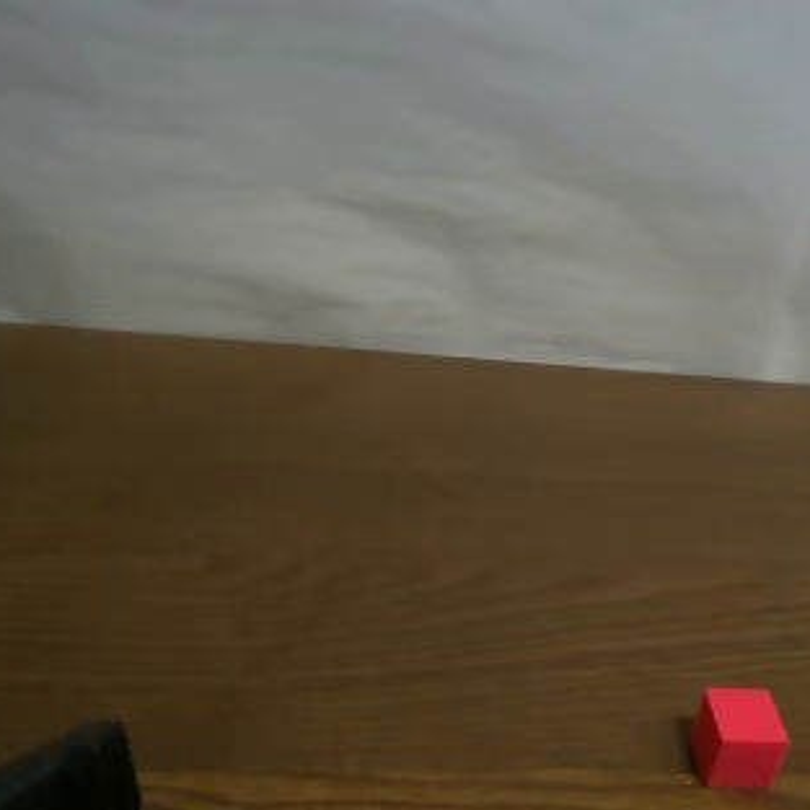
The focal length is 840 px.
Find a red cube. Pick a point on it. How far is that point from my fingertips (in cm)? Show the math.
Where the fingertips would meet: pixel (529, 778), depth ≈ 9.6 cm
Red cube: pixel (738, 741), depth ≈ 30.4 cm
Forward = object depth − fingertip depth = 30.4 − 9.6 = 20.8 cm
Right of the fingertips ≈ 7.7 cm
Down from the fingertips ≈ 6.4 cm
Total distance = √(forward² + right² + down²) = √(20.8² + 7.7² + 6.4²) = 23.1 cm
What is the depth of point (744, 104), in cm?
56.5
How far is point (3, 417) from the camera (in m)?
0.490
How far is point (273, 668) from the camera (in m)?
0.341
